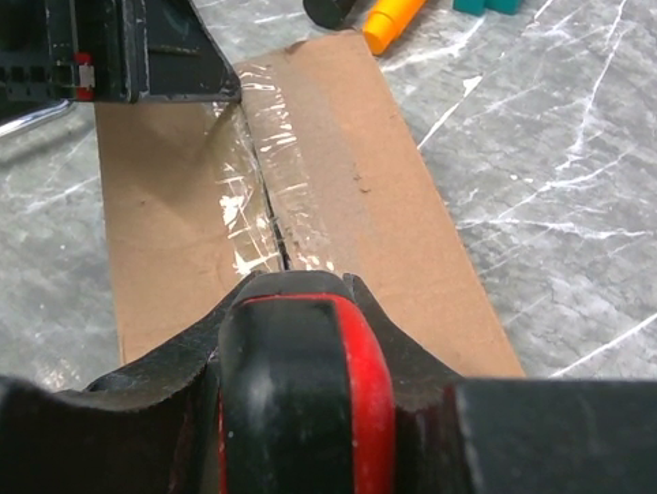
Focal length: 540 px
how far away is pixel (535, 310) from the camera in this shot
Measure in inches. 13.3 inches
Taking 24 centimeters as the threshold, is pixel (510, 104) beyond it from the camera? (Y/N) Y
